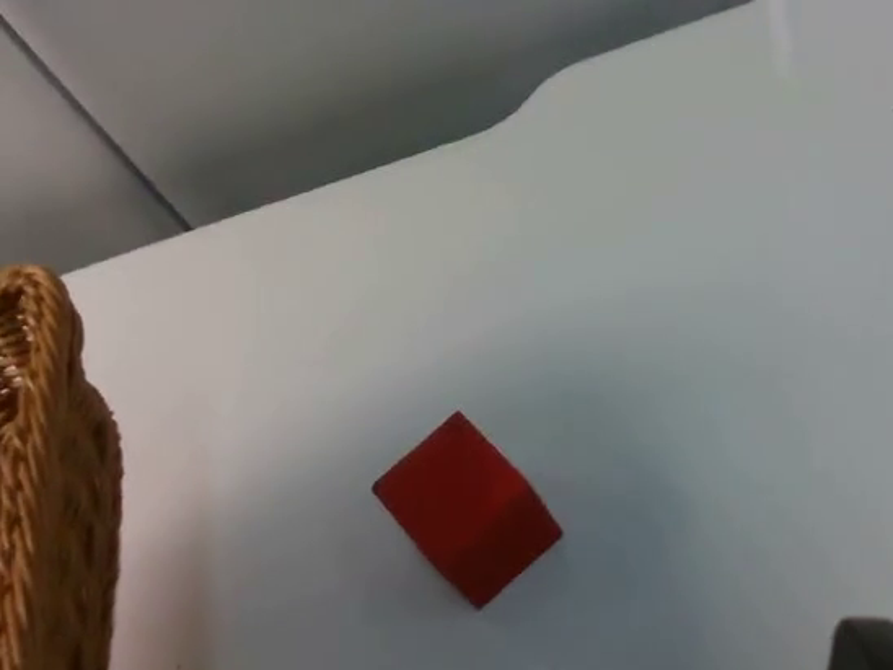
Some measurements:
Question: Do you know how wide the red cube seen at (461, 501) is? Report lengths in meters.
Answer: 0.048 metres

Question: Checking: how far is the basket seen at (38, 310) from the red cube seen at (461, 501)? Report lengths in meters.
Answer: 0.172 metres

Question: Can you tell how far the red cube seen at (461, 501) is from the camera? Report lengths in meters.
Answer: 0.387 metres

